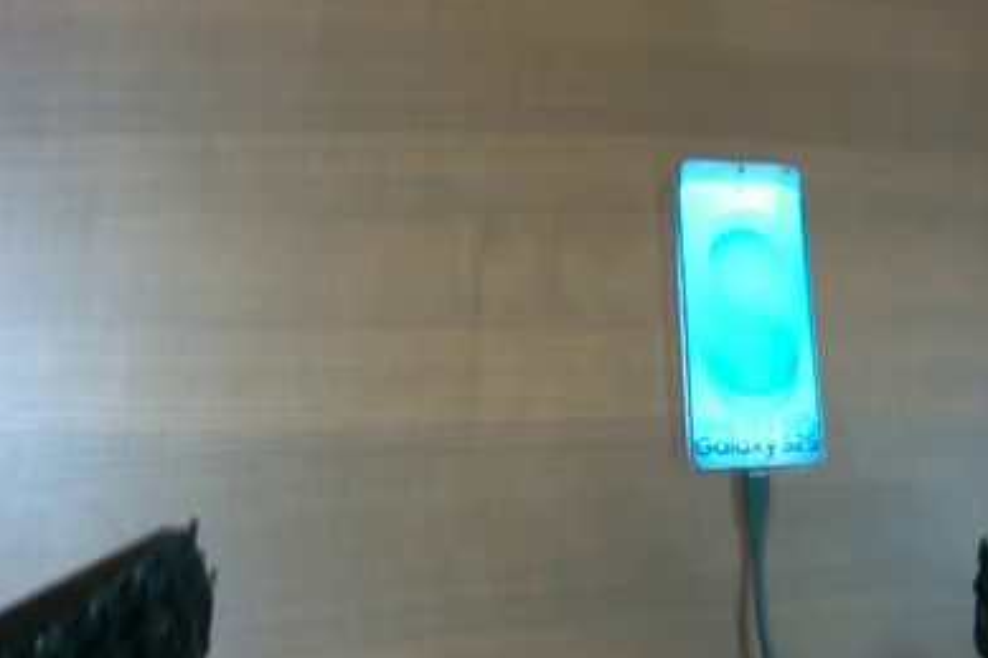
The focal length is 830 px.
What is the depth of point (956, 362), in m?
0.443
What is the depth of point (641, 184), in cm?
41.8
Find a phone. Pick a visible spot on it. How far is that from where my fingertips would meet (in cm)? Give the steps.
Where the fingertips would meet: pixel (600, 578), depth ≈ 9.5 cm
Phone: pixel (745, 285), depth ≈ 41.1 cm
Ahead = object depth − fingertip depth = 41.1 − 9.5 = 31.6 cm
Right of the fingertips ≈ 6.9 cm
Down from the fingertips ≈ -3.4 cm
Straight-line distance = √(ahead² + right² + down²) = √(31.6² + 6.9² + (-3.4)²) = 32.5 cm
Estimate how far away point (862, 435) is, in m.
0.419
